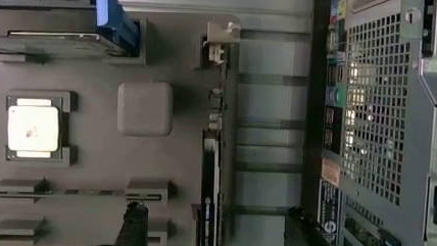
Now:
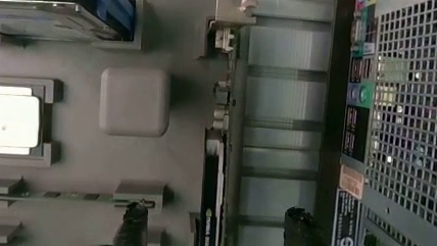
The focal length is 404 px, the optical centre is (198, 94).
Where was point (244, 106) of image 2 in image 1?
[237, 109]
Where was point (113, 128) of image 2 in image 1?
[127, 132]
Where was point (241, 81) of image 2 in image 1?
[233, 87]
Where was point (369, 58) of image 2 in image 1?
[341, 65]
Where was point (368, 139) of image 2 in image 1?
[342, 134]
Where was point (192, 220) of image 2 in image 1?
[194, 211]
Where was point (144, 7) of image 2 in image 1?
[147, 27]
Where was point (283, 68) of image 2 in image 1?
[270, 75]
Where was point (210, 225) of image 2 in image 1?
[209, 210]
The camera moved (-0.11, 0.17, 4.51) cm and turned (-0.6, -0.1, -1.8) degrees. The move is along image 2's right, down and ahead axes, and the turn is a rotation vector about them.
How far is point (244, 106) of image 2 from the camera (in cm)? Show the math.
In image 1: (237, 109)
Lens distortion: small
With the camera's turn undone = (237, 109) rotated by (0.6, 0.1, 1.8) degrees = (237, 106)
Disparity in x = 237 - 244 = -7 px, too small to triangulate
Depth ≈ 31.6 cm
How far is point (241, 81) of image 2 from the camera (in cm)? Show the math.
In image 1: (233, 87)
Lens distortion: small
With the camera's turn undone = (233, 87) rotated by (0.6, 0.1, 1.8) degrees = (234, 84)
Disparity in x = 234 - 241 = -7 px, too small to triangulate
Depth ≈ 31.3 cm
